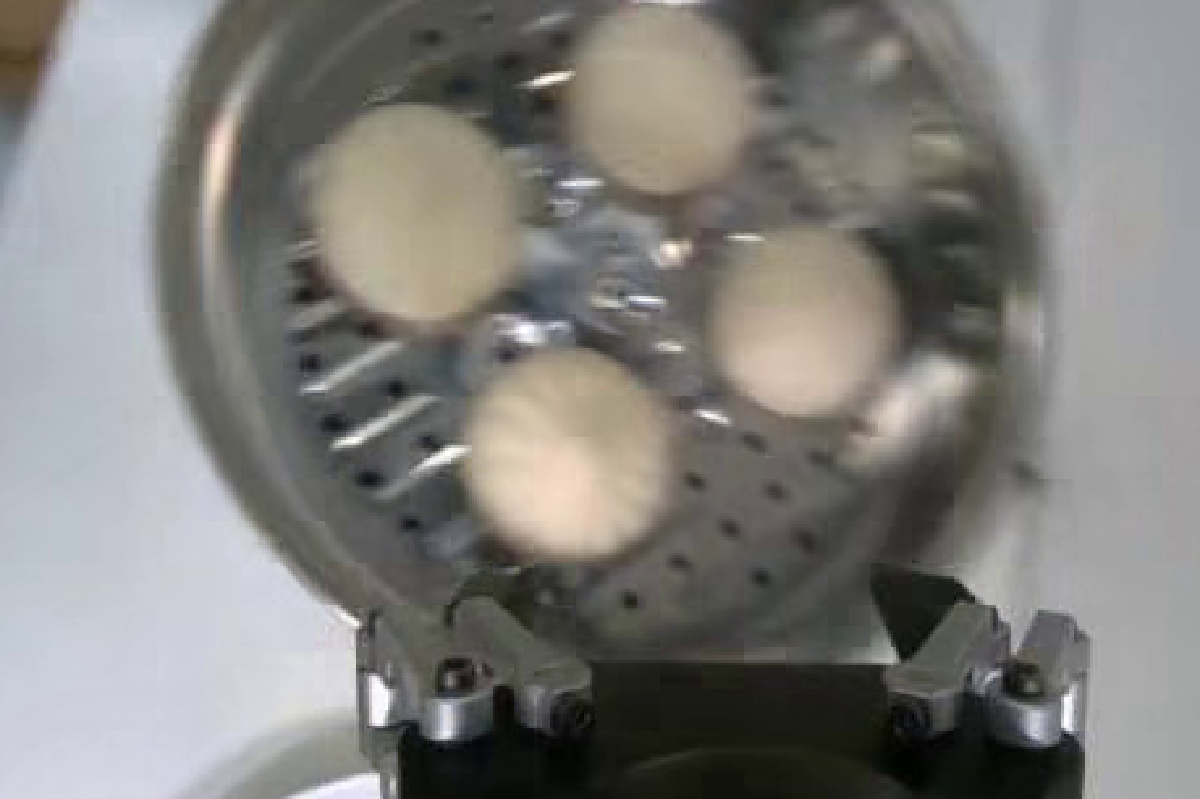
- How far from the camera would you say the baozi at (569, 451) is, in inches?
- Its depth is about 12.2in.
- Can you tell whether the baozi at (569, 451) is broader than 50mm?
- yes
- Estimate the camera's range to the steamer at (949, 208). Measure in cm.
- The depth is 33.6cm.
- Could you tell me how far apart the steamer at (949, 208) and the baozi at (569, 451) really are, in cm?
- The distance is about 17.3cm.
